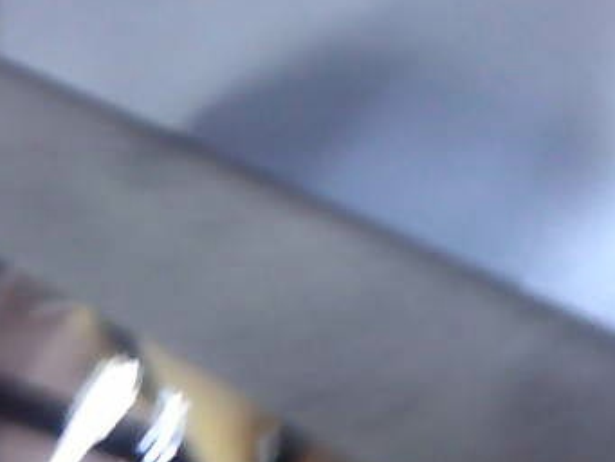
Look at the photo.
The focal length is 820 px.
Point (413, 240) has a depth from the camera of 5.7in.
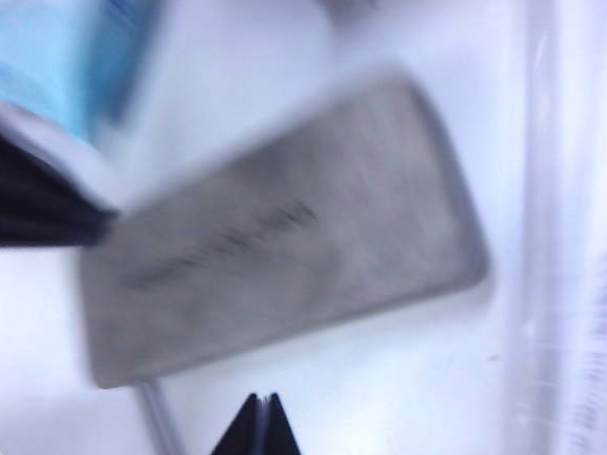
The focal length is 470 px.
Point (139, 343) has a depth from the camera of 7.0in.
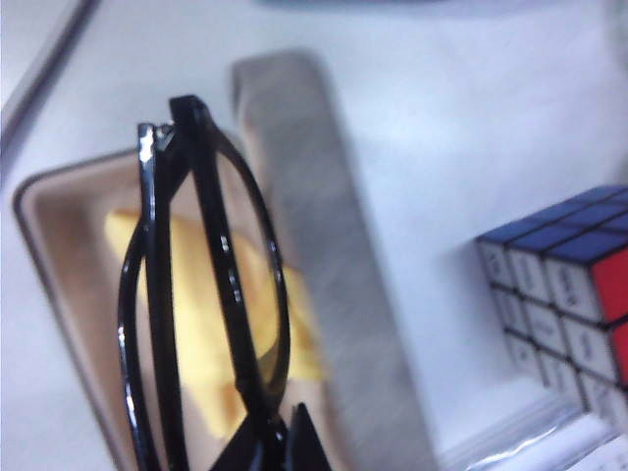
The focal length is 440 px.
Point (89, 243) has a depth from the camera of 5.8in.
